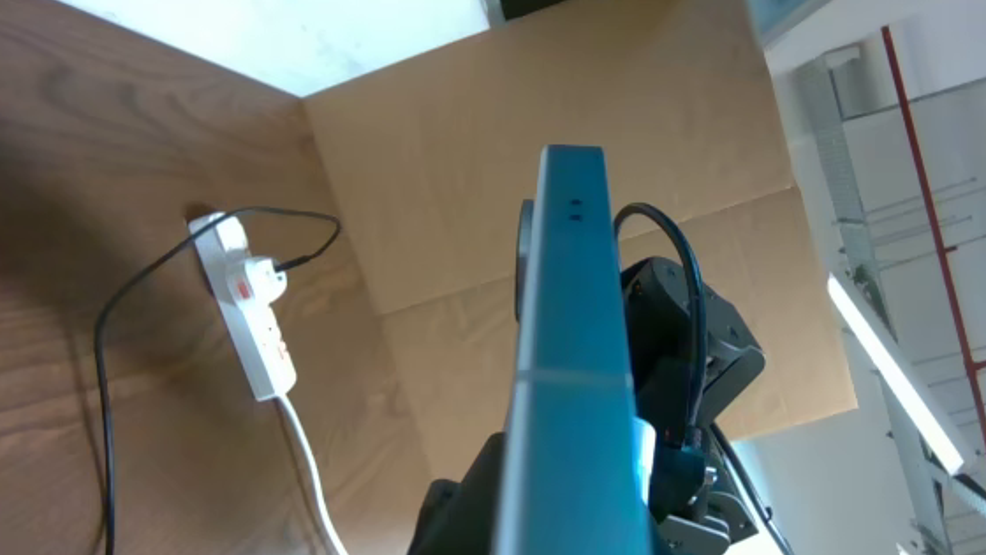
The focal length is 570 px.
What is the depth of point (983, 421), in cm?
323.5
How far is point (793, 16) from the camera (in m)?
1.995
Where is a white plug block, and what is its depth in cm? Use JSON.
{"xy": [249, 284], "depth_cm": 58.0}
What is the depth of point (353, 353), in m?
0.901
